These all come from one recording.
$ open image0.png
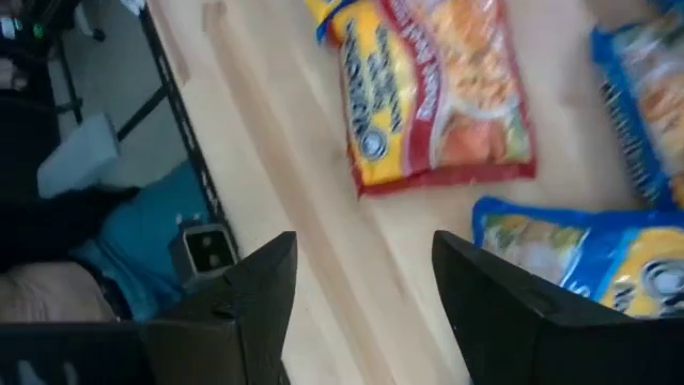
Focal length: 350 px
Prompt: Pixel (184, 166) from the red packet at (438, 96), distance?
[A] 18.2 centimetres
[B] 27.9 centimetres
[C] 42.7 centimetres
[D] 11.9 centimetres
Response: [B]

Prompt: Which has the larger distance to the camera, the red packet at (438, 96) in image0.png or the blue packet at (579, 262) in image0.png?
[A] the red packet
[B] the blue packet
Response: [A]

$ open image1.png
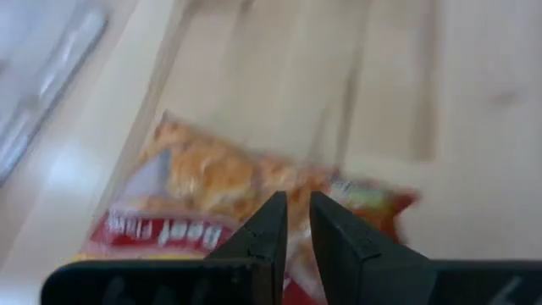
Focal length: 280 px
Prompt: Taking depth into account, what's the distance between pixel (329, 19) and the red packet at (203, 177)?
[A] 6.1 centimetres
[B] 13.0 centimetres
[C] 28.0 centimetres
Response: [B]

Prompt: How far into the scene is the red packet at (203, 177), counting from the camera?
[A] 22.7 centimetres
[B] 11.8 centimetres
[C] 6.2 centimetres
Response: [B]

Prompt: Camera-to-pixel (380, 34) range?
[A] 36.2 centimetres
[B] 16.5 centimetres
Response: [B]

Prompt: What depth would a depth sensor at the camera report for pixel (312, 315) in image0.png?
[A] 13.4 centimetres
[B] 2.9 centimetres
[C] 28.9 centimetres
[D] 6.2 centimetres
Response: [C]

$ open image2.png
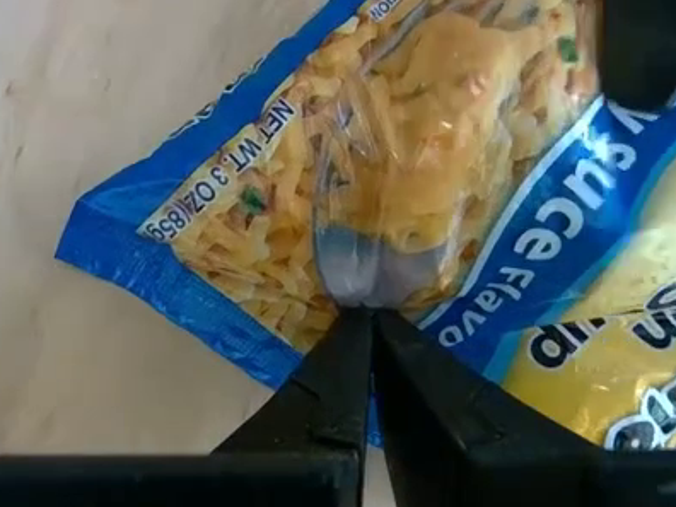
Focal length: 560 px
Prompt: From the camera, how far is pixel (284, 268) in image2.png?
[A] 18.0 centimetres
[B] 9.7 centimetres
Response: [B]

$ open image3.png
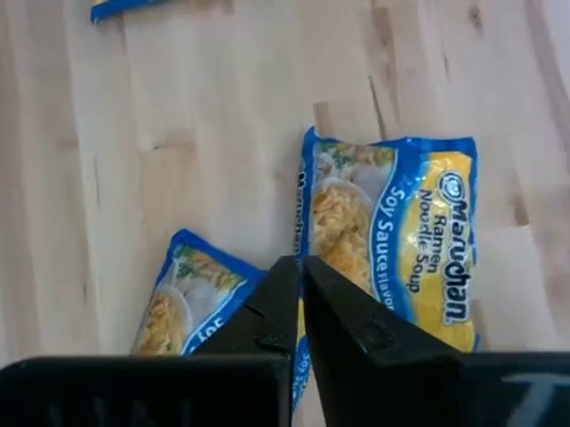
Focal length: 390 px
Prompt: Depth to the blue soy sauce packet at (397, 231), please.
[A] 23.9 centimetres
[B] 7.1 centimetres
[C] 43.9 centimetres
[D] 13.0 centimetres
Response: [A]

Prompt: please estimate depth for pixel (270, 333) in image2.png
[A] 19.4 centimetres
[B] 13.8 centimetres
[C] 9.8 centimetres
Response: [C]

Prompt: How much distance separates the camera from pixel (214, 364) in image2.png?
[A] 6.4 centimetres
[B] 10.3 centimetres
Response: [B]

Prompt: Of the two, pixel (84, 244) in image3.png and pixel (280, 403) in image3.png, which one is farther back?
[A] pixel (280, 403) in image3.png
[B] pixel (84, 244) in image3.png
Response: [B]

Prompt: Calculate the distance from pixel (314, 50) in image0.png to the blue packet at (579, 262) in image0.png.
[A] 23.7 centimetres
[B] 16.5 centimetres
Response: [A]

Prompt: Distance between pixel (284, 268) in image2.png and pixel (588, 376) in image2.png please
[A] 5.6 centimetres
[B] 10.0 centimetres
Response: [A]

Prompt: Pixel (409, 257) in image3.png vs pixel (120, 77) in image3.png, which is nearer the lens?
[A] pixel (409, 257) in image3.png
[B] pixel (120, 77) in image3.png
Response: [A]

